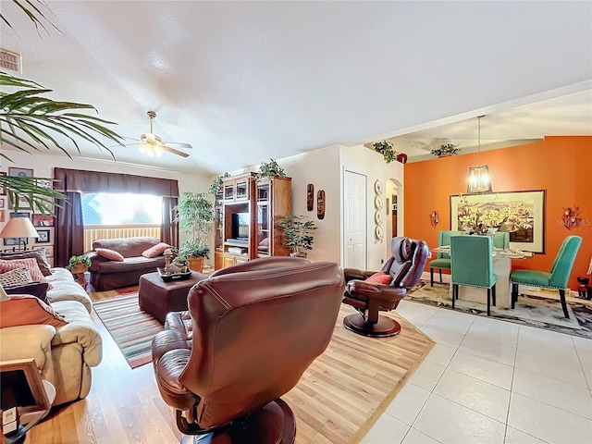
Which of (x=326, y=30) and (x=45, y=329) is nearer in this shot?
(x=45, y=329)

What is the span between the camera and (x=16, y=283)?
2328mm

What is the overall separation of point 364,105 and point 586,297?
434 centimetres

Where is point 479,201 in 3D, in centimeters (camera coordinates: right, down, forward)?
(346, -39, 485)

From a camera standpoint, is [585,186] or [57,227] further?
[57,227]

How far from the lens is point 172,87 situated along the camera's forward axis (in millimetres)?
3533

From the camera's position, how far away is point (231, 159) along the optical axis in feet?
18.4

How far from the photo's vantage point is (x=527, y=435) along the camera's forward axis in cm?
152

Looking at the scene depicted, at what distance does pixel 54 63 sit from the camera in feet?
10.5

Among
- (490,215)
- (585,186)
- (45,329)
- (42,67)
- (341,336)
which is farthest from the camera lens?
(490,215)

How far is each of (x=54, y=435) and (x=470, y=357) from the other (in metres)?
3.10

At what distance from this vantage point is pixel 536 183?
14.1 feet

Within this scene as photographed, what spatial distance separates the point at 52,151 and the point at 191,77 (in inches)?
146

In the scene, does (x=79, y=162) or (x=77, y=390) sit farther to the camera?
(x=79, y=162)

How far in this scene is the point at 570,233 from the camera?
4.03 meters

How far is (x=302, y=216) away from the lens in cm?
463

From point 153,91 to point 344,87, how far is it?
2.75 metres

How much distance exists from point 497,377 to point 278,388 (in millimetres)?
1895

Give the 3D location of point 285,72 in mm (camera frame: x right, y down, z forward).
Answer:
(-119, -1669, 2879)

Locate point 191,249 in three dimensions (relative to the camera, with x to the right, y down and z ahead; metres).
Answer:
(-2.26, 0.59, 5.60)

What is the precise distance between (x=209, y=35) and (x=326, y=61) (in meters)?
1.20

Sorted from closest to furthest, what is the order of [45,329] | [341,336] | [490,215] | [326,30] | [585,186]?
[45,329] → [326,30] → [341,336] → [585,186] → [490,215]

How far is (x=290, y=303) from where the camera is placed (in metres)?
1.04
